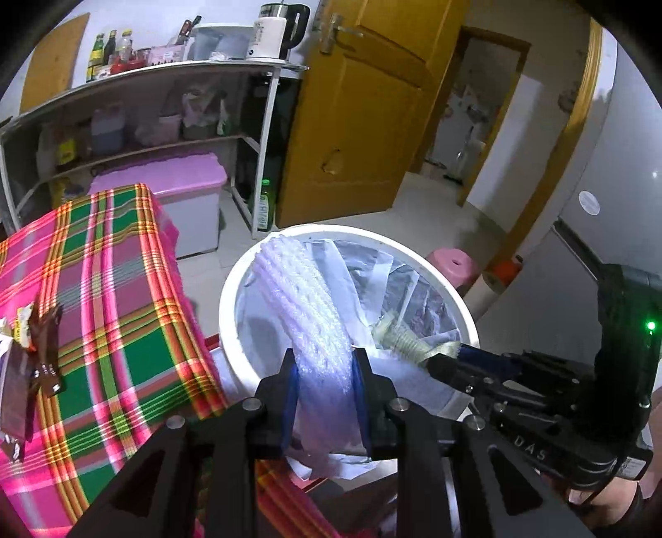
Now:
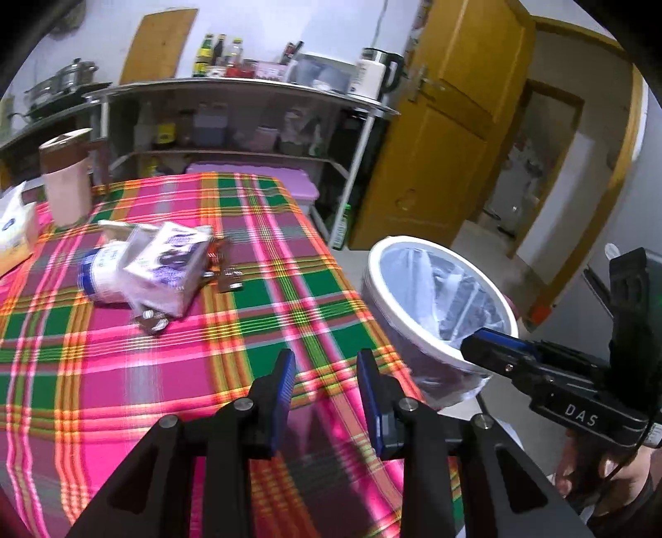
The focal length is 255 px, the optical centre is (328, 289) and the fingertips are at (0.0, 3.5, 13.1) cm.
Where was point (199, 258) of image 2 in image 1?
[9, 371]
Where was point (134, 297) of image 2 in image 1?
out of view
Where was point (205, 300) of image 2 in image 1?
[40, 409]
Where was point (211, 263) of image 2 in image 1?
[37, 358]
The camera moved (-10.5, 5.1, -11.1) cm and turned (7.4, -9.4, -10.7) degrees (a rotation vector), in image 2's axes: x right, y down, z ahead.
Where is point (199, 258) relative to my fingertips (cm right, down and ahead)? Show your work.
Match in image 1: (9, 371)
Lens distortion: too large to triangulate
Depth by eye ≈ 18.8 cm
Right of the camera ≈ -10.5 cm
Down from the camera ≈ -2.5 cm
From the fingertips = (right, down, depth) - fingertips = (-10.5, -2.5, 18.8) - (0.0, 3.5, 13.1) = (-10.5, -6.0, 5.7) cm
Between the fingers? no
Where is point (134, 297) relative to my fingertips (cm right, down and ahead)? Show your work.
Match in image 1: out of view, so can't triangulate
Depth by eye ≈ 15.6 cm
Right of the camera ≈ -15.0 cm
Down from the camera ≈ 0.6 cm
From the fingertips = (right, down, depth) - fingertips = (-15.0, 0.6, 15.6) - (0.0, 3.5, 13.1) = (-15.0, -2.9, 2.5) cm
Between the fingers? no
